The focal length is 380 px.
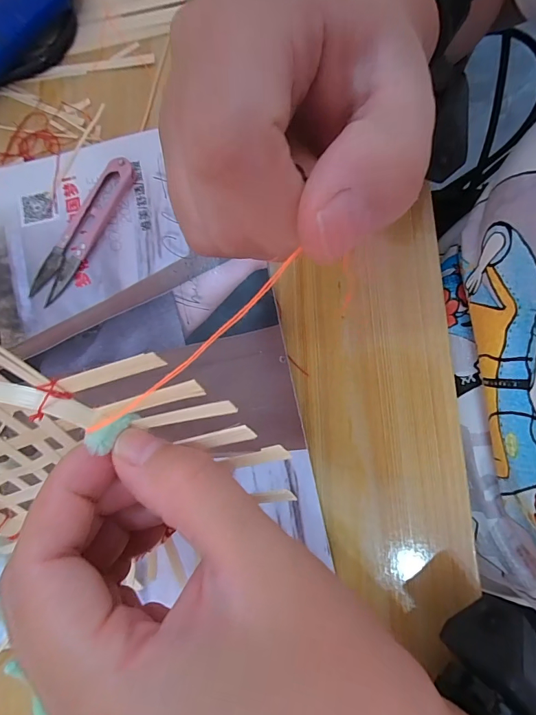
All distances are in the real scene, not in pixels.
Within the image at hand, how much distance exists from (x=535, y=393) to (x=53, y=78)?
0.363 metres

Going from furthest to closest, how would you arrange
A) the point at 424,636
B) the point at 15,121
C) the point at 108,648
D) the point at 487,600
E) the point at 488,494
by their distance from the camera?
the point at 15,121
the point at 488,494
the point at 424,636
the point at 487,600
the point at 108,648

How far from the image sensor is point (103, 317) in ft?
0.771

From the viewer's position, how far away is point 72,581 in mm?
95

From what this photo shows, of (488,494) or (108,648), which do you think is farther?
(488,494)

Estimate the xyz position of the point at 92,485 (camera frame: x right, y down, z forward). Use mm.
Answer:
(-50, 37, 110)

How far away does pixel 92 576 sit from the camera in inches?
3.90

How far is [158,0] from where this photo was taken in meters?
0.272

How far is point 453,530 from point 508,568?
0.183ft

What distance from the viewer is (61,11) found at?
26.1 centimetres

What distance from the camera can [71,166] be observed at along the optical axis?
0.251m

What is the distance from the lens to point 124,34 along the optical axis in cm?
27.2

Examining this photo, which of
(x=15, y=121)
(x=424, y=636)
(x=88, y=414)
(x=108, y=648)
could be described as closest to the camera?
(x=108, y=648)

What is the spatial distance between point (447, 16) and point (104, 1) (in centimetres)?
24.8

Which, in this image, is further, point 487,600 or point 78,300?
point 78,300

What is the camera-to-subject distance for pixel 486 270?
0.665 ft

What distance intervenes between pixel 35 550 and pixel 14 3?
332 millimetres

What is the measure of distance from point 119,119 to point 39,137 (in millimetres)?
56

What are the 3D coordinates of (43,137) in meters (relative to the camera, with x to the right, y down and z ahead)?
(-0.153, -0.150, 0.261)

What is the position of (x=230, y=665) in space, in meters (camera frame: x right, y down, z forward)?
(-0.009, 0.072, 0.089)

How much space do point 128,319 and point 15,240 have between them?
0.306ft

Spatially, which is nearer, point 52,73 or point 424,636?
point 424,636

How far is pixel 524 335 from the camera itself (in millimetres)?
182
